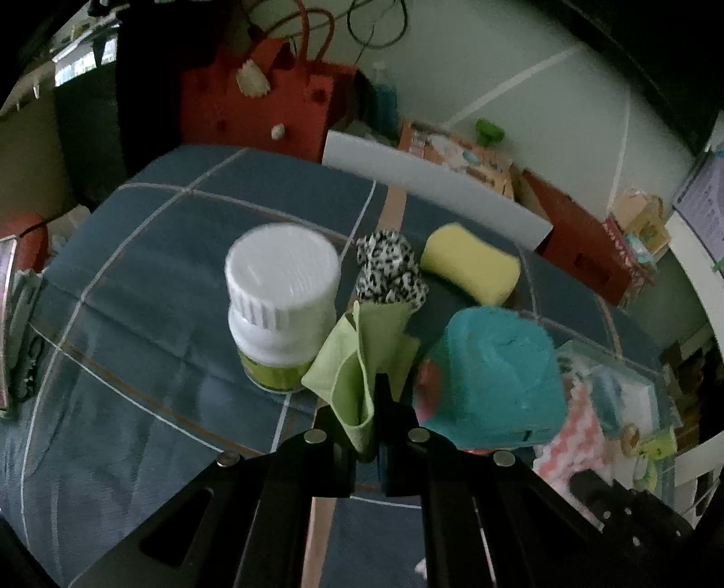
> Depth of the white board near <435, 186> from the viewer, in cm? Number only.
38.2
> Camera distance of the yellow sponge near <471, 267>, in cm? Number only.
24.3
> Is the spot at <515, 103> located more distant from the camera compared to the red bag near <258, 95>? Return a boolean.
True
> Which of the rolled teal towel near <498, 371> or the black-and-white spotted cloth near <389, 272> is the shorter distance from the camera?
rolled teal towel
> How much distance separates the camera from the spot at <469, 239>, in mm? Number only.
269
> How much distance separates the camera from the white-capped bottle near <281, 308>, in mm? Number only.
101
